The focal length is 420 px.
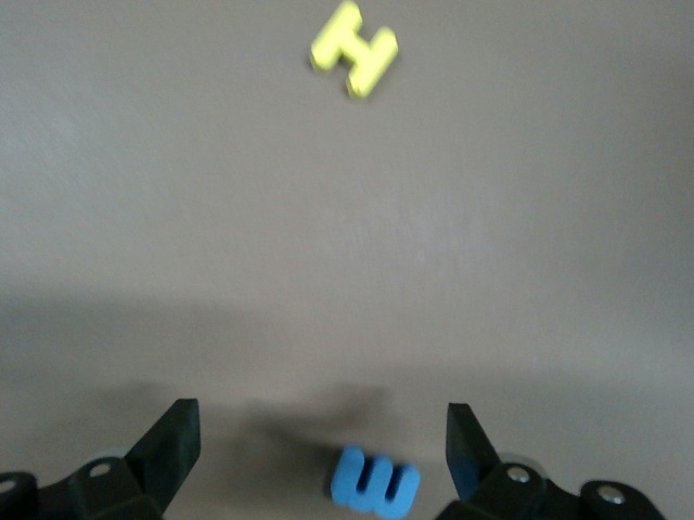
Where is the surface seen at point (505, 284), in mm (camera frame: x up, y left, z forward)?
(-10, -76, 205)

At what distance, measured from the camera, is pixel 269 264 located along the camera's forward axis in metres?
0.188

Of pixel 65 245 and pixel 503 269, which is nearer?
pixel 65 245

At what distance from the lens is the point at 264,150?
0.188 metres

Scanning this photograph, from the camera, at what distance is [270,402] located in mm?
187

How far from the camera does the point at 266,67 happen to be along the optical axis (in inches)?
7.45

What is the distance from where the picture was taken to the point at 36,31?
175mm

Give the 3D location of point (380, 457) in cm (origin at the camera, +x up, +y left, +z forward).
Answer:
(-8.9, -1.4, 19.3)

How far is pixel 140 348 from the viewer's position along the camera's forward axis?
7.05 inches

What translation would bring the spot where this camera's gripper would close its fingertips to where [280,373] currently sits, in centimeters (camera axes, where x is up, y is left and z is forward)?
(1.4, 2.1, 2.4)

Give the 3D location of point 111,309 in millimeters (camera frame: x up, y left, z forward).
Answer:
(-19, 102, 178)

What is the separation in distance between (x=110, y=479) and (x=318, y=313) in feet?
0.344

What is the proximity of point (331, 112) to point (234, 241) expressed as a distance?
0.074 m

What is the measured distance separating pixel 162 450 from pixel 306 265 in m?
0.094

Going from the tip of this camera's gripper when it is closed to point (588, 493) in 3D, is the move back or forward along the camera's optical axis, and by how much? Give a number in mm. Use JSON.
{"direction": "back", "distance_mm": 68}

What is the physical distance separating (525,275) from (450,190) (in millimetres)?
57

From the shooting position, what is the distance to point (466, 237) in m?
0.203

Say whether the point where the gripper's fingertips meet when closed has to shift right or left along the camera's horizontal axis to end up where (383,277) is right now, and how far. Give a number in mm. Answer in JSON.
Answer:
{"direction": "right", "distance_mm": 26}

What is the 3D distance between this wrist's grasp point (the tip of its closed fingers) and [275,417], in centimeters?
3.3

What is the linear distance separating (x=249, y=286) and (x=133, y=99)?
0.313ft

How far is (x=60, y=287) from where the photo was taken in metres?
0.175

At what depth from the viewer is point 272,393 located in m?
0.187

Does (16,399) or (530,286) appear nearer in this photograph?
(16,399)

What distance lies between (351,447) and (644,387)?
0.511 ft

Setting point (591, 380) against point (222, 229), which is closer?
point (222, 229)
